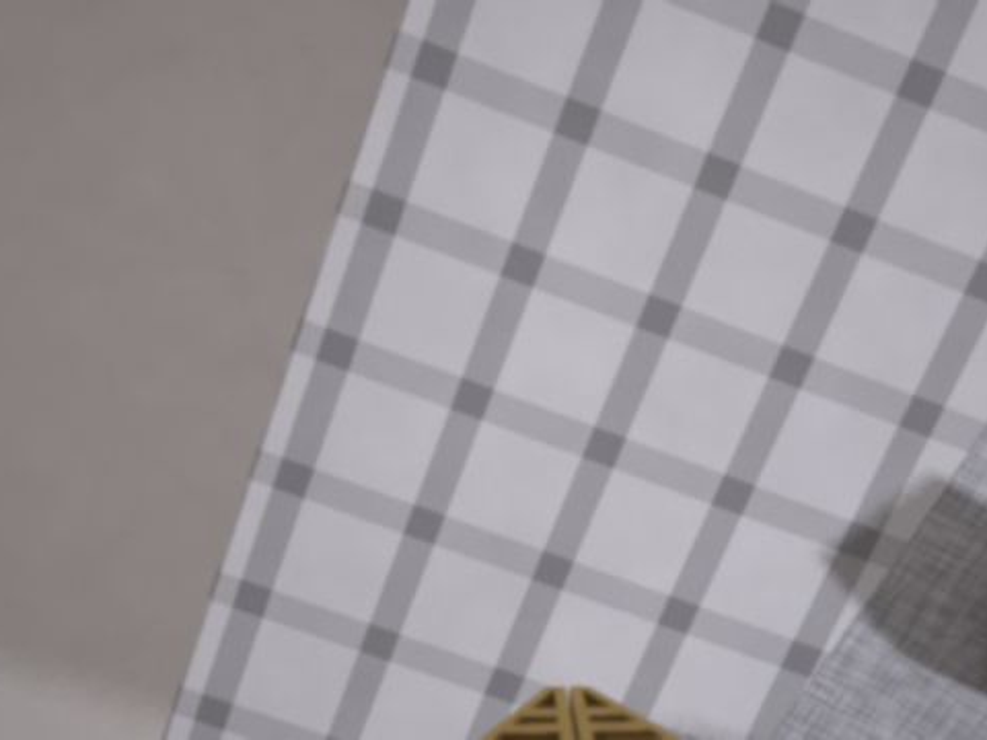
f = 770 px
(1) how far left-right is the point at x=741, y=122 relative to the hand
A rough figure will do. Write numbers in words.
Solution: right: six centimetres
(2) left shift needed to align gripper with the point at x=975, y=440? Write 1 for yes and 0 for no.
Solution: 0
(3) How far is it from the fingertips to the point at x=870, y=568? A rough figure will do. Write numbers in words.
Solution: fifteen centimetres
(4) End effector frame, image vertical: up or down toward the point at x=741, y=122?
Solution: up
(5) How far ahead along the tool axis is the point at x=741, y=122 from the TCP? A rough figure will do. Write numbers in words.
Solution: ten centimetres
